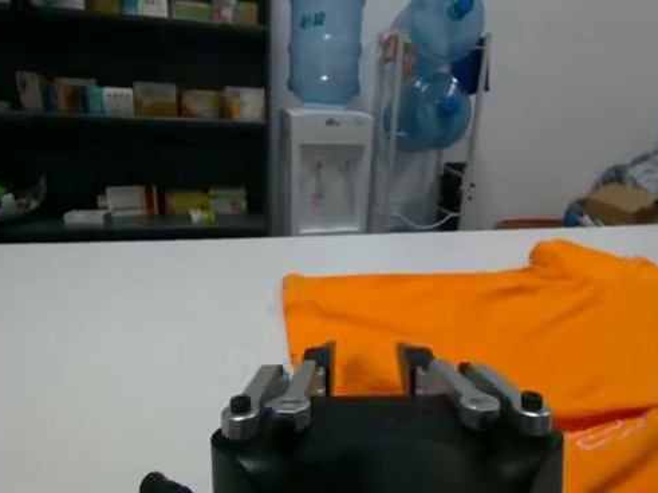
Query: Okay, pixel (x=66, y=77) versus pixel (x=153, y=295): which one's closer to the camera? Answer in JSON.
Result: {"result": "pixel (x=153, y=295)"}
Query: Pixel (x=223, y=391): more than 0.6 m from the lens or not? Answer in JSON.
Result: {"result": false}
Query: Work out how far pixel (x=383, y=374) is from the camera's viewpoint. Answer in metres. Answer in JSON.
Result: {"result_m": 0.328}
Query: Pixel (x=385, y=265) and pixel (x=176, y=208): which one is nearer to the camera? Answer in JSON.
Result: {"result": "pixel (x=385, y=265)"}
